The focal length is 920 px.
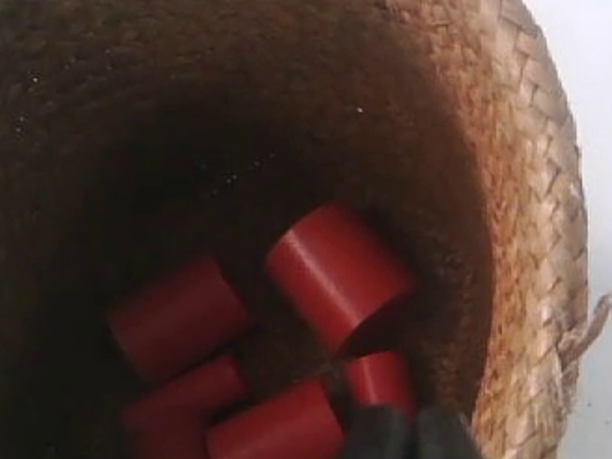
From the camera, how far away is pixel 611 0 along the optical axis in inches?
18.69

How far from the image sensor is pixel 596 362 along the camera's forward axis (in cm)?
40.7

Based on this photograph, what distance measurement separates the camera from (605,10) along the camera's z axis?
1.553 feet

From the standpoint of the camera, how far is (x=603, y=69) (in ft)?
1.515
